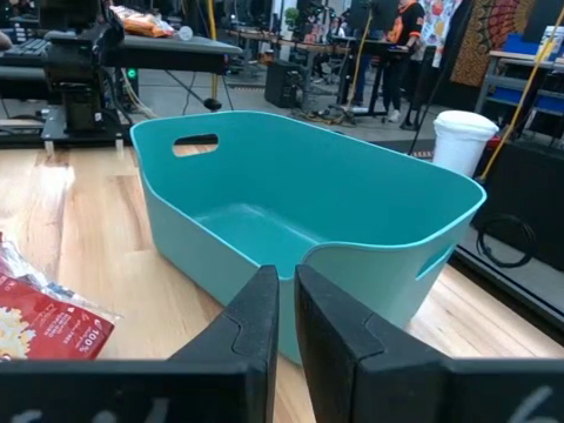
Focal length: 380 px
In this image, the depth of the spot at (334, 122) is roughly 375.5 centimeters.
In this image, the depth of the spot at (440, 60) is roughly 347.8 centimeters.
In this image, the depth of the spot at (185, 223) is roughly 29.1 centimeters.
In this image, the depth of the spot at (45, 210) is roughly 41.5 centimeters.
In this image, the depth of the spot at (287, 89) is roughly 395.0 centimeters.
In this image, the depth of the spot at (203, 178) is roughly 42.6 centimeters.
